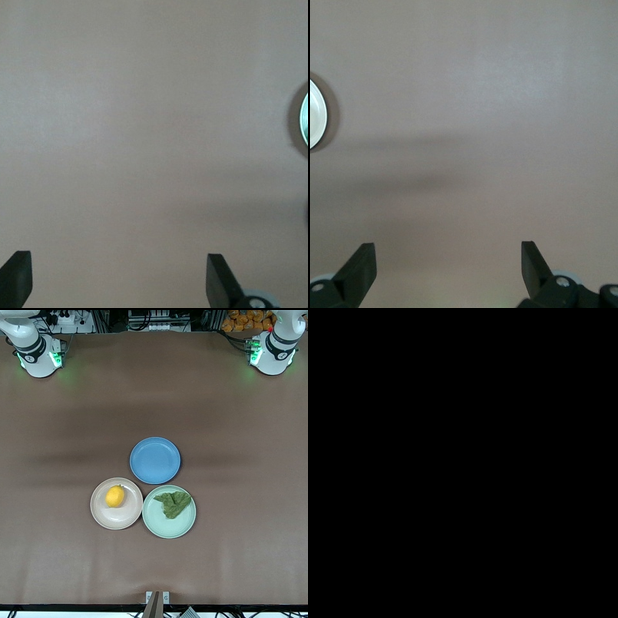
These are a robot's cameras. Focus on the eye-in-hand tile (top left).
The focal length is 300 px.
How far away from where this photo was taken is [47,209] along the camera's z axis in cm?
63.4

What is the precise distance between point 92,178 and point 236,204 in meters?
0.31

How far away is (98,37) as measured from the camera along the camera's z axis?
621mm

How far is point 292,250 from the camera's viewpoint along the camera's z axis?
0.66 m

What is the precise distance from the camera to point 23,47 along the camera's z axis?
0.62 metres

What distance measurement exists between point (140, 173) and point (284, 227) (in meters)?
0.33

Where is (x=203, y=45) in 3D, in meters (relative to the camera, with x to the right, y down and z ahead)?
(0.102, -0.229, 0.630)

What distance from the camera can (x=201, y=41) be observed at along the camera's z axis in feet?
2.07

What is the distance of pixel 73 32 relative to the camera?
24.34 inches

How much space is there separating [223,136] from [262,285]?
33.8cm

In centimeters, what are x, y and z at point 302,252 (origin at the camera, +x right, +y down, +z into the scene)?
(32.4, 21.4, 66.1)

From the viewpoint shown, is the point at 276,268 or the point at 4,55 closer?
the point at 4,55

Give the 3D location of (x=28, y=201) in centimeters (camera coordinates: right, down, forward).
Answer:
(-27.4, 10.4, 63.2)

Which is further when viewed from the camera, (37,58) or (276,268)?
(276,268)

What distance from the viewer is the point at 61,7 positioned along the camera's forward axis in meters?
0.61

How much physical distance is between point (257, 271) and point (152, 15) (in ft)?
1.95

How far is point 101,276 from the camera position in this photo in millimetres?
646

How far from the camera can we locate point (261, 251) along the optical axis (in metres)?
0.66

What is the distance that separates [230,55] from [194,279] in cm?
48.8

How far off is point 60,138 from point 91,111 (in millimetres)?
90
